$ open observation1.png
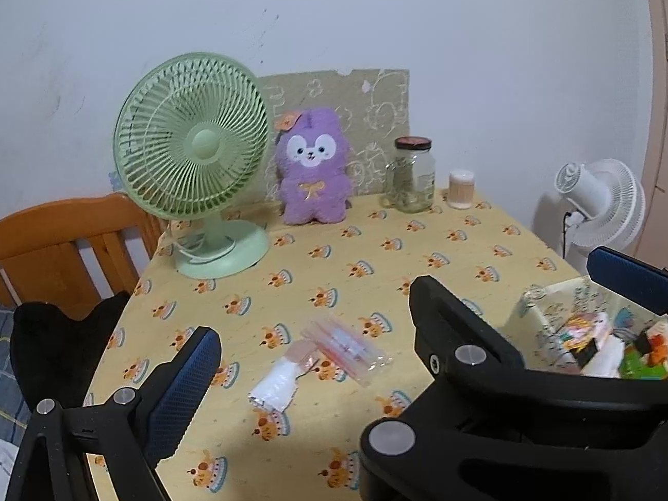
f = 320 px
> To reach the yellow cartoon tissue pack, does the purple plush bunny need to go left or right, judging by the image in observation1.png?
Right
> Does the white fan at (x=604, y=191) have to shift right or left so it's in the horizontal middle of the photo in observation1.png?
Left
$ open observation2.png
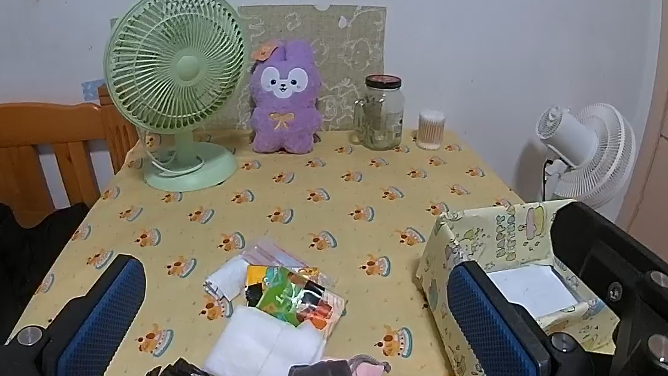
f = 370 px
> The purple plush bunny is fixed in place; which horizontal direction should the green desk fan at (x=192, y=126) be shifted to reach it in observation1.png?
Right
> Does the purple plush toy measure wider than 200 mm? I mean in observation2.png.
No
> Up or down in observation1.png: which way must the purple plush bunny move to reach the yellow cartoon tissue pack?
Down
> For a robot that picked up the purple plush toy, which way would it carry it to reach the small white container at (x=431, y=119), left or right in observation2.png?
Right
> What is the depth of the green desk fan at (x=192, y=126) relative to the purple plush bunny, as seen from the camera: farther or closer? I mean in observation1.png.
Closer
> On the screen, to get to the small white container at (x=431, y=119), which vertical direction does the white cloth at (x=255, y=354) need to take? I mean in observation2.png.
Up
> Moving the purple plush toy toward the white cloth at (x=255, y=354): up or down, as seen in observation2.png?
Down
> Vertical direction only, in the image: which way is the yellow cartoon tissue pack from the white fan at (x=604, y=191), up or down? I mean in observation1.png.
Down
